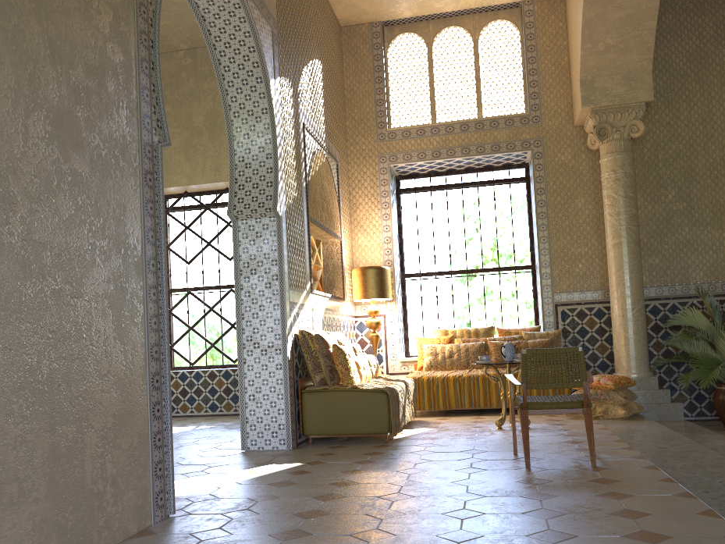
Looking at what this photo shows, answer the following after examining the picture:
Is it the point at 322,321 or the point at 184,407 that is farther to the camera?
the point at 184,407

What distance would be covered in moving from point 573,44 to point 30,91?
434 inches

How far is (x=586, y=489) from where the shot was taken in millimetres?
5846

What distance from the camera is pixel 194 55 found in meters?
15.3

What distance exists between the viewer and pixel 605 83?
492 inches

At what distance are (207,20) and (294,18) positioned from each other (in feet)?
8.08

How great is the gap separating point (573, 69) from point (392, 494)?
10.0 meters

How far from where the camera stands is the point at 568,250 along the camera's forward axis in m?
13.4

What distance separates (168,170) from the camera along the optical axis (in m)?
15.1

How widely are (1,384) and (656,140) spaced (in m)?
12.6

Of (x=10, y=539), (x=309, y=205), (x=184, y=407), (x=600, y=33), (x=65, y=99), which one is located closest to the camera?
(x=10, y=539)

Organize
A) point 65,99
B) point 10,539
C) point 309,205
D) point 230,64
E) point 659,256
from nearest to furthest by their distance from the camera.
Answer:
point 10,539
point 65,99
point 230,64
point 309,205
point 659,256

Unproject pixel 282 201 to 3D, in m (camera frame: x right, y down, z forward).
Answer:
(-1.09, -0.96, 9.49)

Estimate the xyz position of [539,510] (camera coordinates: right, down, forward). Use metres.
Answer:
(1.36, 1.82, 5.22)

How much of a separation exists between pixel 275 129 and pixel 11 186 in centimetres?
556

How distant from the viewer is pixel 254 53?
9021mm

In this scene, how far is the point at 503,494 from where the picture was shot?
5.82 metres

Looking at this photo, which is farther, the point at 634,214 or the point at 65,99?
the point at 634,214

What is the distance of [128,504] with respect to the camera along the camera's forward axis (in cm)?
496

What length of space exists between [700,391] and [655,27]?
21.2 ft

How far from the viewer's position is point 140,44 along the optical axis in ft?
18.9

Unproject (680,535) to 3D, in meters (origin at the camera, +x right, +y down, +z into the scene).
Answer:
(2.05, 1.70, 4.42)
